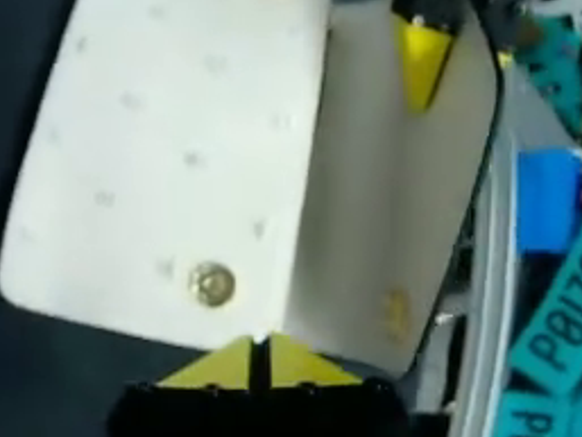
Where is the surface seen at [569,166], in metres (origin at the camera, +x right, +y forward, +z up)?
(0.519, 0.783, 0.080)

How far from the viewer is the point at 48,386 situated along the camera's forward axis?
230 mm

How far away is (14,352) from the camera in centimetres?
21.6

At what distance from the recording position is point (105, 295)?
0.614 feet

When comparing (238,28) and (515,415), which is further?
(515,415)

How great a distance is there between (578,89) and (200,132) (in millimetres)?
2216

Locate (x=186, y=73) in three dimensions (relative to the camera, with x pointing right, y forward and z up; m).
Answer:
(-0.047, 0.205, 0.064)

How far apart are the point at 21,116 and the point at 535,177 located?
0.855 m

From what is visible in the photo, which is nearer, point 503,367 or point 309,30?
point 309,30

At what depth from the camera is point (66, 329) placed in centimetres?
23.9

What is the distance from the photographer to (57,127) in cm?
19.4

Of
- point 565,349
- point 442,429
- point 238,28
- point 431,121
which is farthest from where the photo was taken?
point 442,429

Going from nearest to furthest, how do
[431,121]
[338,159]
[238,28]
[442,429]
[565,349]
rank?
[431,121] → [238,28] → [338,159] → [565,349] → [442,429]

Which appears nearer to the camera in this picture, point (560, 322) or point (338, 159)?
point (338, 159)

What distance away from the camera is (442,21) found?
16.9 cm

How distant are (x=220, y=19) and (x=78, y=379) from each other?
20.9cm

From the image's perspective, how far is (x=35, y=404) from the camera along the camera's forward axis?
223 mm

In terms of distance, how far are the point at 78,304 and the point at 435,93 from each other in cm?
17.3

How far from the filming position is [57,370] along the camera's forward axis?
234 mm

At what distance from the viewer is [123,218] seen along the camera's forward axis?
0.192 m

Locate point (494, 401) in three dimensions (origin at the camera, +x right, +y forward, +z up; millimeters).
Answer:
(396, 833, -366)

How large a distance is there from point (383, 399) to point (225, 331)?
122mm

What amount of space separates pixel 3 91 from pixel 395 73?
0.197 meters
